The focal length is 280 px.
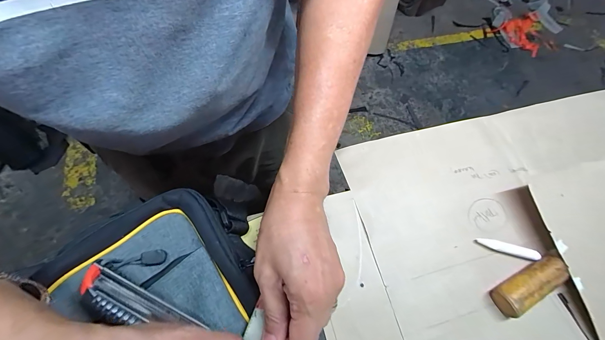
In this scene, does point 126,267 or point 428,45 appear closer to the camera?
point 126,267

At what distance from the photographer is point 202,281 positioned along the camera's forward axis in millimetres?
255

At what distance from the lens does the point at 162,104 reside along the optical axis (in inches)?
9.96

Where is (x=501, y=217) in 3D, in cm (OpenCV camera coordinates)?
(24.0, 5.7, 33.5)

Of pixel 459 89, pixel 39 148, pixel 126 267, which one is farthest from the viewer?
pixel 459 89

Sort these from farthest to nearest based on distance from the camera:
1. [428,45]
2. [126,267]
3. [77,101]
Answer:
[428,45] → [126,267] → [77,101]

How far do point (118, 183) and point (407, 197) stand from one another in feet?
4.27

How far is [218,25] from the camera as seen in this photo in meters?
0.22

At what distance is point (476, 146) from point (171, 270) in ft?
1.28

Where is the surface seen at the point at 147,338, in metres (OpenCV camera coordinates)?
(-0.099, 0.107, 0.176)

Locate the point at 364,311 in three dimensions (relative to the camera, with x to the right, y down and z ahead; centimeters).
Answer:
(6.4, 14.6, 28.5)

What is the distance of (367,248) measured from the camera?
0.31m

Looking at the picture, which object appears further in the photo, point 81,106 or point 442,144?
point 442,144

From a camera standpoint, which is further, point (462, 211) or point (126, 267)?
point (462, 211)

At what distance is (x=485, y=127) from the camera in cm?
38.6

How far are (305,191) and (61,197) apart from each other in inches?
58.99

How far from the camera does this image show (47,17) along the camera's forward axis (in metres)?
0.18

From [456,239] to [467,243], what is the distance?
0.01m

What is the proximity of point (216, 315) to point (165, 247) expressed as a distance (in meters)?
0.08

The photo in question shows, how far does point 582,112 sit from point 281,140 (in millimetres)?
480

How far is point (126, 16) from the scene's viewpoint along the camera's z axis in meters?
0.20

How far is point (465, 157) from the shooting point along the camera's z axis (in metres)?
0.36

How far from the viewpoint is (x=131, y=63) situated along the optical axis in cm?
21.7
